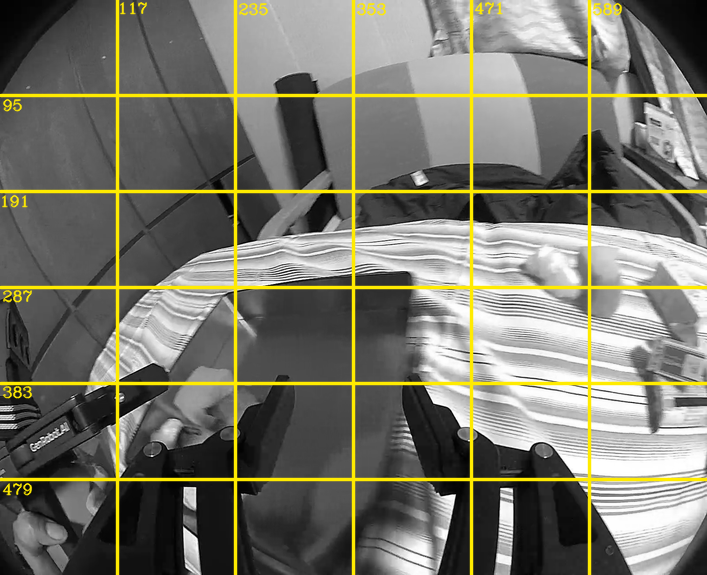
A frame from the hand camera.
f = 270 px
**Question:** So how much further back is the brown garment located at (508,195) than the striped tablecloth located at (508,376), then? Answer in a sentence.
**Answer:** The brown garment located at (508,195) is 448 millimeters farther back.

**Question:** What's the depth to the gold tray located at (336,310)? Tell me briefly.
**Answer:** Maybe 322 millimeters.

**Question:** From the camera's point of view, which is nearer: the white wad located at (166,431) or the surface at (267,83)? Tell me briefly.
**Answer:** The white wad located at (166,431), it seems.

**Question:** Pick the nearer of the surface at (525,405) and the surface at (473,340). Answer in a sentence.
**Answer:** The surface at (525,405) sits closer.

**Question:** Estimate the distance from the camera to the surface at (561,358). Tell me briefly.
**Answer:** Around 182 millimeters.

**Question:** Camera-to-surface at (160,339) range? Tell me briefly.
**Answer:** Roughly 440 millimeters.

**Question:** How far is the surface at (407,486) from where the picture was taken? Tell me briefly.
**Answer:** Approximately 159 millimeters.

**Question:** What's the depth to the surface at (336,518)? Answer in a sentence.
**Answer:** It's 160 millimeters away.

